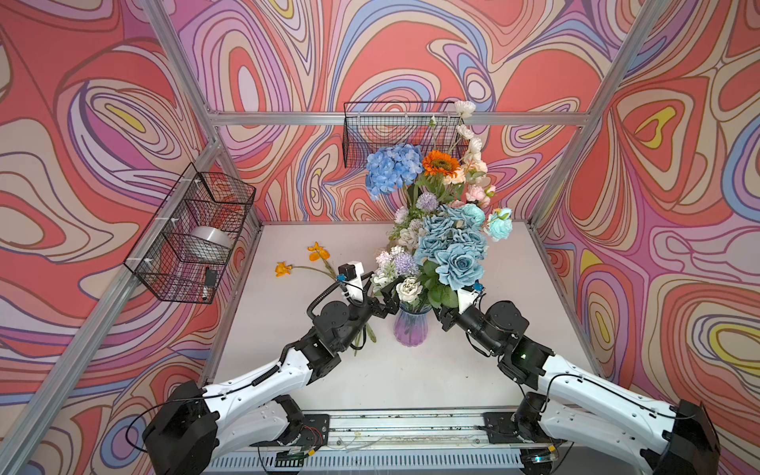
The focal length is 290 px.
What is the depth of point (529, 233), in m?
1.224
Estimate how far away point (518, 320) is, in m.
0.543
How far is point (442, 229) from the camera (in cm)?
61.5
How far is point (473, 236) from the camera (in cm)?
62.4
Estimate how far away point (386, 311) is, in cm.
66.8
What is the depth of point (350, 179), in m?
1.127
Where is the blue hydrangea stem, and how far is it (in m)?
(386, 170), 0.726 m
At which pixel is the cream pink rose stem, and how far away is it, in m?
(476, 171), 0.850 m
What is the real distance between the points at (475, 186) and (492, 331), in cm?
42.9
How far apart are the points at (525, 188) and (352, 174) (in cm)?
69.3
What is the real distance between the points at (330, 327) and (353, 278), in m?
0.125
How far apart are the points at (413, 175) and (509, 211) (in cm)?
24.3
